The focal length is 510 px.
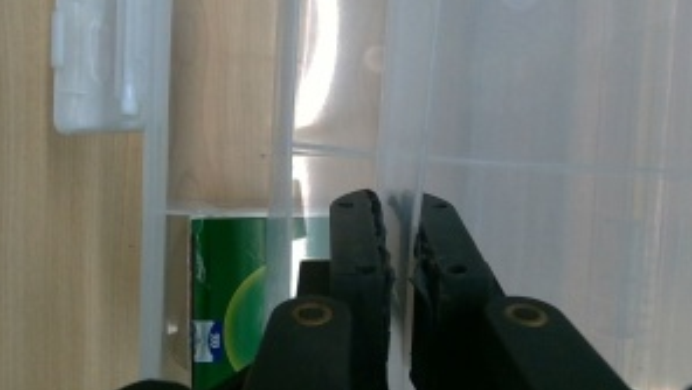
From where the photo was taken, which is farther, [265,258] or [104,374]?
[104,374]

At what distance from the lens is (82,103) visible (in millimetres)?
172

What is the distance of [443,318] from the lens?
0.078m

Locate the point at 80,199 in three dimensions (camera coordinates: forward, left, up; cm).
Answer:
(23.0, 12.1, -0.2)

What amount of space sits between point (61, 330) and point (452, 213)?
20.8cm

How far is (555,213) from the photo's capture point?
21.8cm

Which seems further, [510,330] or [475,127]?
[475,127]

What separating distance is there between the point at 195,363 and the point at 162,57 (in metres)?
0.099

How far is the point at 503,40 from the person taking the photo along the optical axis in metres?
0.205

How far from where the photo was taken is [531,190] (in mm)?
212

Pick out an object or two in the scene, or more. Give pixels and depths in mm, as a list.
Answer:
- tray (550,155): 216 mm

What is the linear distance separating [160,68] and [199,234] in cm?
5.4

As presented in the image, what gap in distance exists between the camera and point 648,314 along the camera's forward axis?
0.245 m

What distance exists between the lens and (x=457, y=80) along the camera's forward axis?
19.8cm

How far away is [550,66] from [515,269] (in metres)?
0.086

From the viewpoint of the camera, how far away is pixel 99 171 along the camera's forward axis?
232 millimetres

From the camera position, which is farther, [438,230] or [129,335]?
[129,335]

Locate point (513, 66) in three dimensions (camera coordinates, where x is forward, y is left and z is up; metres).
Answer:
(0.207, -0.068, 0.052)
